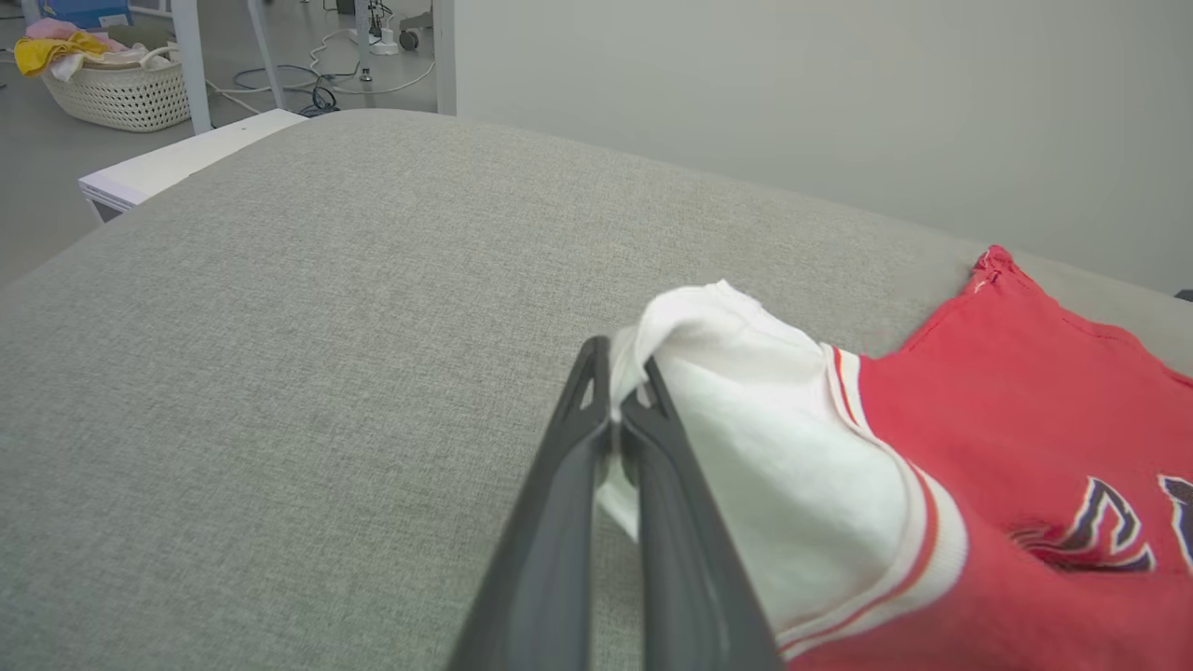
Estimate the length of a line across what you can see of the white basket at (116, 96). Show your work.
Actual size ≈ 13.8 cm
Opposite edges: (110, 67), (123, 129)
Size in pixels = √((123 − 110)² + (129 − 67)²) = 63 px
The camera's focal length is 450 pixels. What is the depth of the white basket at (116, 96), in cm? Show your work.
Depth = focal length × actual size / size in pixels = 450 × 13.8 / 63 = 98.6 cm
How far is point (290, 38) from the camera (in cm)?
170.2
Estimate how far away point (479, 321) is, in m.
0.23
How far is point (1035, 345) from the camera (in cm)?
28.4
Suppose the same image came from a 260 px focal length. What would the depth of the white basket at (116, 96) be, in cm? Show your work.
Depth = focal length × actual size / size in pixels = 260 × 13.8 / 63 = 57.0 cm
